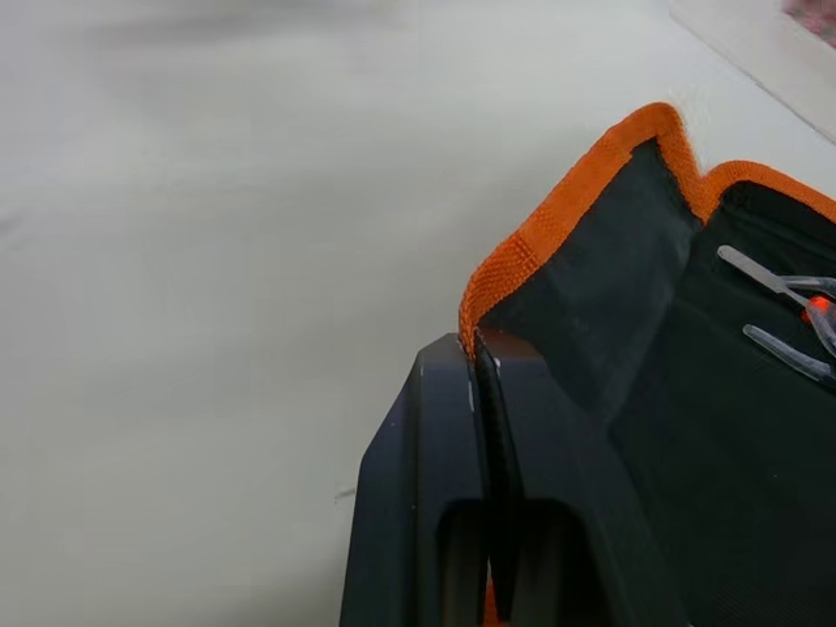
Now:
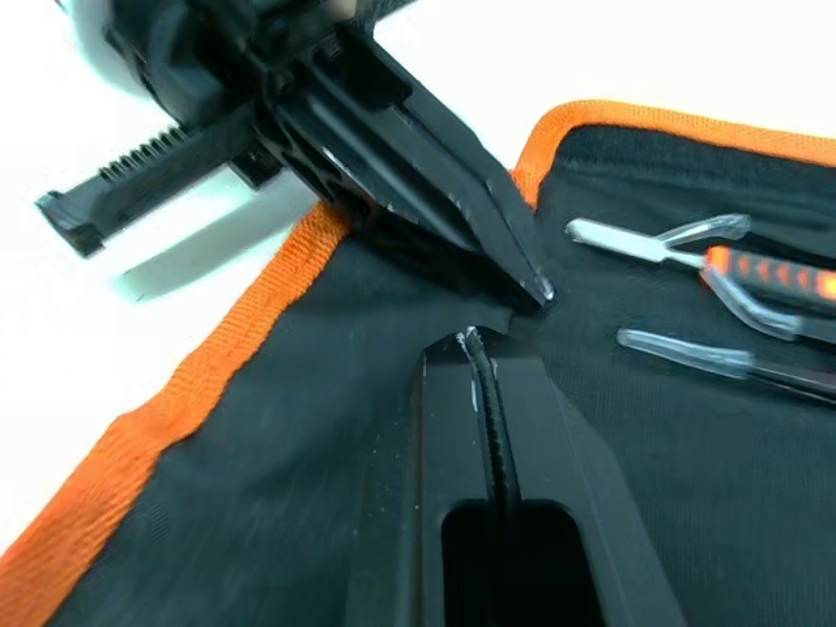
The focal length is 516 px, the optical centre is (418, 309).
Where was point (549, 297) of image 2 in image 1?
moved
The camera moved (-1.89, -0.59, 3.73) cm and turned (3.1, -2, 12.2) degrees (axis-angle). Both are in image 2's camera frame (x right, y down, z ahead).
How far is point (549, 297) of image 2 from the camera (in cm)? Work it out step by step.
Same point in image 1: it moved, so can't triangulate
Depth by eye: about 11.4 cm
